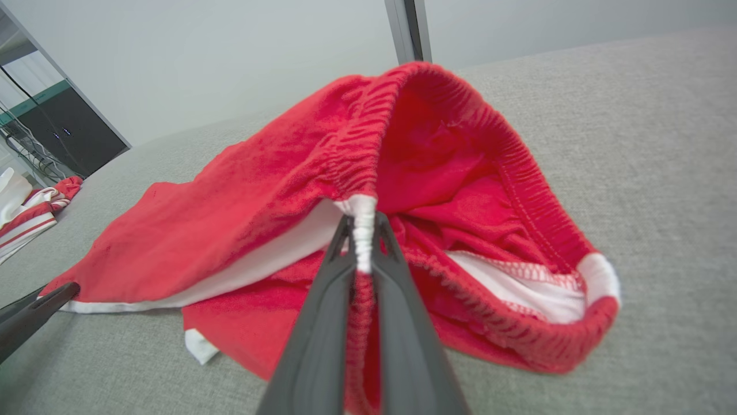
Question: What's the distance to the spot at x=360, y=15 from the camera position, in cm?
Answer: 55

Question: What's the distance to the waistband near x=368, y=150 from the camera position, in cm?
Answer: 10

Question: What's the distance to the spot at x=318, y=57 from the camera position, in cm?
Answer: 62

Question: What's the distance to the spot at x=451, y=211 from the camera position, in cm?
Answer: 14

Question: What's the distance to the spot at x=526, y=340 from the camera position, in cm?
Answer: 10

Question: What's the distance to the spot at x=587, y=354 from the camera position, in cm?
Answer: 9

